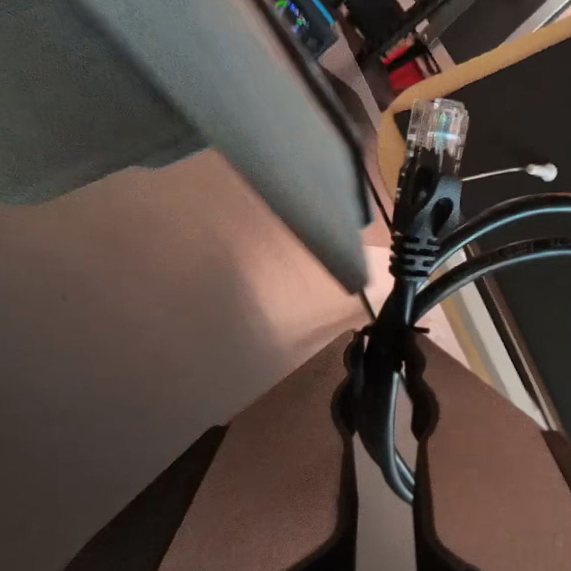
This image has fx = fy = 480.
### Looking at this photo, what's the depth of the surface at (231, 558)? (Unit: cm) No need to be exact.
7

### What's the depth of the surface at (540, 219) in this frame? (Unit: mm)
311

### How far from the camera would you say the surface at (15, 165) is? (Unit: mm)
102

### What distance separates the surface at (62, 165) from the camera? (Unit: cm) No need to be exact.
10

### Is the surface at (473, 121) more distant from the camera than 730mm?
No.

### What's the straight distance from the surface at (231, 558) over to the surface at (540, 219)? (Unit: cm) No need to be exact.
32

